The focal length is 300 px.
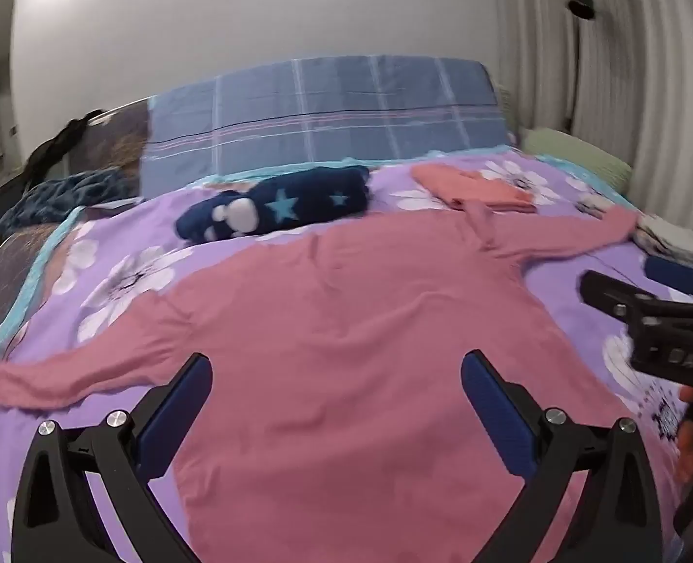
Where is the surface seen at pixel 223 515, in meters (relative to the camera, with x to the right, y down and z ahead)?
(-0.080, 0.158, 0.143)

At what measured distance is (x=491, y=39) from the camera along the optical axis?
1067 millimetres

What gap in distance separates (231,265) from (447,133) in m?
1.028

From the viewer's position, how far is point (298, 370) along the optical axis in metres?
0.244

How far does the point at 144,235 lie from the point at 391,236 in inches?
17.98

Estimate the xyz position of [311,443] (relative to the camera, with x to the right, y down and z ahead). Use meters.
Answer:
(-0.025, 0.117, 0.193)

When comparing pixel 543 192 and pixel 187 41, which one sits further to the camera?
pixel 187 41

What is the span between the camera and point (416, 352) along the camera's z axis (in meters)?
0.261

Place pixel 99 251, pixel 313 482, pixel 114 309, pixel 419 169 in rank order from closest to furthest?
pixel 313 482 < pixel 114 309 < pixel 99 251 < pixel 419 169

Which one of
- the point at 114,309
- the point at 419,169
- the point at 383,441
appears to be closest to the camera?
the point at 383,441

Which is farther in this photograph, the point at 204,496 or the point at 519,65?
the point at 519,65

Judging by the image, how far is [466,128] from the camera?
1.034m

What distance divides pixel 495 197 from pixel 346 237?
1.020 ft

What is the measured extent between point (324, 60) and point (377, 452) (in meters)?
1.199

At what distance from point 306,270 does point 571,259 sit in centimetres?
39.4

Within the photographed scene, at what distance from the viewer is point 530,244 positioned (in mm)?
384

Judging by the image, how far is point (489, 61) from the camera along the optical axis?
1144 mm

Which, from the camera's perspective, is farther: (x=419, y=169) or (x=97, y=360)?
(x=419, y=169)

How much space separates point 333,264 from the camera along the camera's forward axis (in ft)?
1.153

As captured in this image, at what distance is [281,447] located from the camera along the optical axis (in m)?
0.189

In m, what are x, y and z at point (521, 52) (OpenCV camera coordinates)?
(0.992, -1.255, 1.080)

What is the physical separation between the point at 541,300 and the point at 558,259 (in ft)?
0.371

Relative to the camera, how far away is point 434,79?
1004mm
